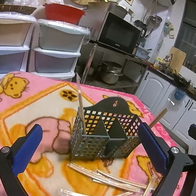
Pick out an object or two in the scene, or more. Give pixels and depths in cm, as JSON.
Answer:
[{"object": "dark green perforated utensil holder", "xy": [104, 134], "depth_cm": 25.5}, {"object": "pink bear blanket", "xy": [12, 109], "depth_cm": 31.1}]

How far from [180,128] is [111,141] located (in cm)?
170.0

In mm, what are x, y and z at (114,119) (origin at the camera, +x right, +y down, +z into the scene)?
(45, 59, 313)

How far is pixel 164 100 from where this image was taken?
1540 mm

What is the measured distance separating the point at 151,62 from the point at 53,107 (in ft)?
6.633

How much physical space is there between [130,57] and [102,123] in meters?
1.054

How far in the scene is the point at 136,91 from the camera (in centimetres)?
180.0

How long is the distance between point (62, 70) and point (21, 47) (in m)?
0.337

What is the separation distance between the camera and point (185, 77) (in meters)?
1.670

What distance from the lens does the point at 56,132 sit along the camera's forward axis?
12.51 inches

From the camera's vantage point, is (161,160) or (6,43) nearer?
(161,160)

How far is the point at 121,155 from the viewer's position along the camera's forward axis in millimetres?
311

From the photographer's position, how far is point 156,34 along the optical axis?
165.3 centimetres

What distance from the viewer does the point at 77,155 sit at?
0.259 metres

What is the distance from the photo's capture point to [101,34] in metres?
0.770

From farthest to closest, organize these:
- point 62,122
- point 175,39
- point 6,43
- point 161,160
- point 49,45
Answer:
point 175,39 > point 49,45 > point 6,43 > point 62,122 > point 161,160

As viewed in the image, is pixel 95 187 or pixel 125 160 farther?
pixel 125 160

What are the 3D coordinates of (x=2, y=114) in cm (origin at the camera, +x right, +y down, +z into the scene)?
(-29.3, 5.7, 27.2)
